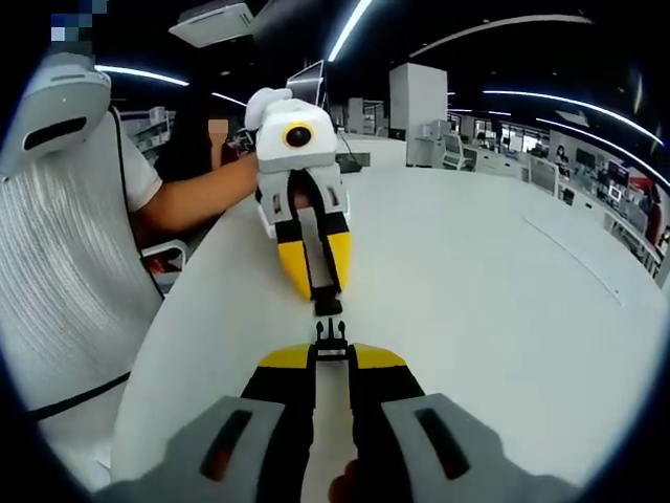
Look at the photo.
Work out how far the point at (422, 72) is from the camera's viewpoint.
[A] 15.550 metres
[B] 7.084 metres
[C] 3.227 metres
C
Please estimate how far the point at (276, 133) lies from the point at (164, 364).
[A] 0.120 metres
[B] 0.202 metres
B
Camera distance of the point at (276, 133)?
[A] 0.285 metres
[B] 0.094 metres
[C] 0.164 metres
C
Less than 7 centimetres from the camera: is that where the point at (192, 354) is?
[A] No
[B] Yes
A
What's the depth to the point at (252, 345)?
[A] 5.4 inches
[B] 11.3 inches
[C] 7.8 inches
A
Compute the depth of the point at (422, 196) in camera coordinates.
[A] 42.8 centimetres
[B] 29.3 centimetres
A
